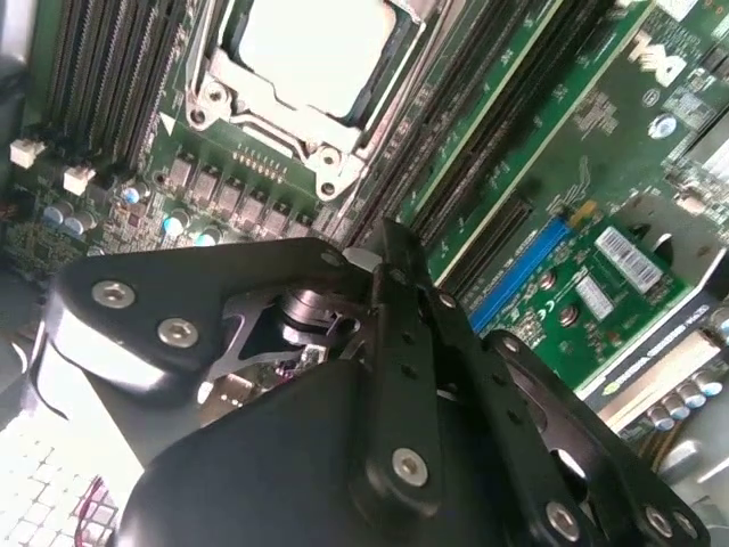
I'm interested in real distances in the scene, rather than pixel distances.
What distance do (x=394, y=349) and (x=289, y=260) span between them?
0.119 ft

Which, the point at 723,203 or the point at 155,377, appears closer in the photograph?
the point at 155,377

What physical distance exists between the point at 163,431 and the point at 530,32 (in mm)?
151

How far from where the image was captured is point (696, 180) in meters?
0.168

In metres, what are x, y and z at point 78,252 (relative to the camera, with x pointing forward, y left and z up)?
(0.205, 0.130, 0.008)

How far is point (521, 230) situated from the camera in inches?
7.25

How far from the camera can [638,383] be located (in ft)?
0.672

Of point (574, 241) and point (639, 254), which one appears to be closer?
point (639, 254)

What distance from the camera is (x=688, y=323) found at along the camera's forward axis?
0.119 m

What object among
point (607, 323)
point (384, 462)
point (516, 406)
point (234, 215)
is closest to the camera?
point (384, 462)

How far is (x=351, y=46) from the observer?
5.88 inches

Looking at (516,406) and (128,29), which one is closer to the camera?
(516,406)

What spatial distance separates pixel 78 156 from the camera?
17.3 centimetres

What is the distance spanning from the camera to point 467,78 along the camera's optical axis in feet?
0.512

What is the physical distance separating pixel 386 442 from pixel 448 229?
0.418ft

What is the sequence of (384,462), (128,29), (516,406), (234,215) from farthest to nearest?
(234,215), (128,29), (516,406), (384,462)

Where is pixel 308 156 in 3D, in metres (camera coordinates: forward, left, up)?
(0.171, 0.021, 0.043)

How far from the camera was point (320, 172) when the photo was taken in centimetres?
17.4

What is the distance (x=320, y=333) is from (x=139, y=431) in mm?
53

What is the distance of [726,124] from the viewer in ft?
0.506

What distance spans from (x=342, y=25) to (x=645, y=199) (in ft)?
0.376

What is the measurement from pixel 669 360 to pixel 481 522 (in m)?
0.172

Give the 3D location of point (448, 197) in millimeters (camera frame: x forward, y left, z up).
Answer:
(177, -33, 28)
